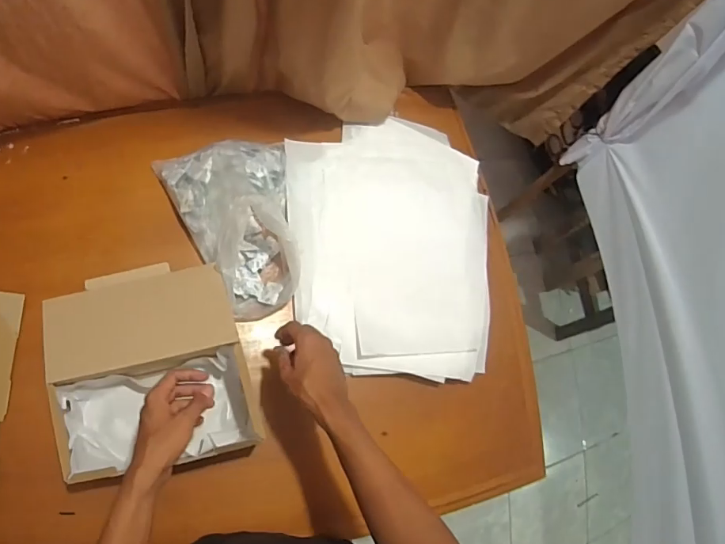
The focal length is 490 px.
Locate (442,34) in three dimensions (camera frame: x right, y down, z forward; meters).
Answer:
(0.164, -0.396, 0.768)

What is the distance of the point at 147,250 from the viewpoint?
69.5cm

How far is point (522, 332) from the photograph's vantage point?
846mm

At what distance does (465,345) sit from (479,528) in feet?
3.271

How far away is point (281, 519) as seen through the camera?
25.35 inches

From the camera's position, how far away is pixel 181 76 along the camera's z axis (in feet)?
2.341

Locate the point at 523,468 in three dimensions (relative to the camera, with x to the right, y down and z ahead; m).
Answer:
(0.297, 0.322, 0.759)

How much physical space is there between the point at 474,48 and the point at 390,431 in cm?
64.4

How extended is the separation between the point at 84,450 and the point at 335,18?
67.8cm

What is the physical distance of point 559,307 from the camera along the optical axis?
5.584 ft

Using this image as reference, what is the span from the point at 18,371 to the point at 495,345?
0.774 m

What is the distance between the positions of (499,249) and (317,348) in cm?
44.5

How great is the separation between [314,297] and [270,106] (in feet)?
1.228

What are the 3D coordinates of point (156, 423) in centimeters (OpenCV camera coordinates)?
(-20.6, 16.1, 45.8)

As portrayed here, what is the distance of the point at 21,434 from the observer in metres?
0.564

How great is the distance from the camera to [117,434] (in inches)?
23.93

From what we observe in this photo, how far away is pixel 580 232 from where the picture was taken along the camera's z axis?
1.621 meters

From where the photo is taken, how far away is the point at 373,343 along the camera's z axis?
0.725 metres
